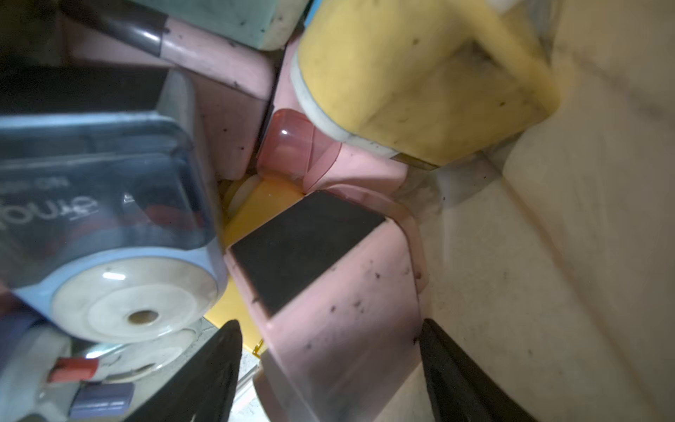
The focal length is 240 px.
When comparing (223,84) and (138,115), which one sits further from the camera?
(223,84)

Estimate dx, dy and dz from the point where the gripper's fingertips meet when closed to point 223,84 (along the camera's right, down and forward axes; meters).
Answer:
(-0.046, -0.098, 0.003)

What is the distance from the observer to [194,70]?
0.093 metres

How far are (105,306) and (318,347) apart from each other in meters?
0.082

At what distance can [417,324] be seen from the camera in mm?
94

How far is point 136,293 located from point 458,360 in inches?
4.49

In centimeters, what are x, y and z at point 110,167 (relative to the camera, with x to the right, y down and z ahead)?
(-6.3, -1.0, 6.7)

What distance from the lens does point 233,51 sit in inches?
3.75

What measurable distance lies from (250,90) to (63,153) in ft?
0.209

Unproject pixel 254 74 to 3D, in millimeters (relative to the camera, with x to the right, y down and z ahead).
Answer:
(-33, -52, 100)

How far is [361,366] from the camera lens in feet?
0.272

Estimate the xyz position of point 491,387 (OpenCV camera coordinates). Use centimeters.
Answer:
(4.1, 4.3, 6.1)

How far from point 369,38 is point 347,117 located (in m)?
0.023

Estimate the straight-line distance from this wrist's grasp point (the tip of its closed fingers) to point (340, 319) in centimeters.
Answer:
2.7

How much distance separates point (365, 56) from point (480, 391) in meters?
0.092

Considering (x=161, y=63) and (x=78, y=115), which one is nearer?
(x=78, y=115)

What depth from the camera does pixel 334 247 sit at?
79 mm

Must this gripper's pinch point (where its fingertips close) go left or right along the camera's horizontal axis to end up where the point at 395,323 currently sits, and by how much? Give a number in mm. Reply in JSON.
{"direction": "right", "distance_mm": 23}

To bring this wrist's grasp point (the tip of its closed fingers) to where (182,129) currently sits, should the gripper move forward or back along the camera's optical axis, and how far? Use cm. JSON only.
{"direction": "back", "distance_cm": 2.2}

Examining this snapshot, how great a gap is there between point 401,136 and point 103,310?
5.12 inches

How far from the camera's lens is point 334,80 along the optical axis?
0.079m

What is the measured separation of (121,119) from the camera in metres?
0.066

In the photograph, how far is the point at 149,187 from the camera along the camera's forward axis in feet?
0.240

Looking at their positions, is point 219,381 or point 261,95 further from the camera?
point 261,95

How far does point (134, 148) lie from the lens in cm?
6.7
